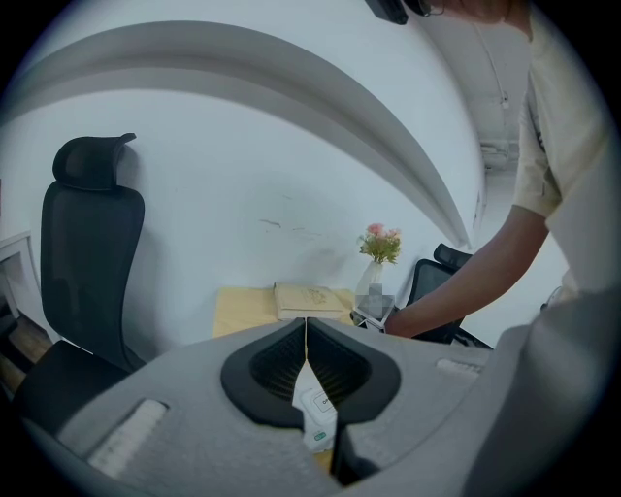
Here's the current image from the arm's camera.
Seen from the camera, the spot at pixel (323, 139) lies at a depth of 0.467 metres.
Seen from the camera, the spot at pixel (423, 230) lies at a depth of 0.978 metres.
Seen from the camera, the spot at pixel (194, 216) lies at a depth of 0.376 metres.
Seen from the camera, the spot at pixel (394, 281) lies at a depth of 0.982 metres.
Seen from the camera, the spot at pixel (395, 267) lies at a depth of 0.925 metres.
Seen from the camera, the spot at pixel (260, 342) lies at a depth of 0.067 metres.
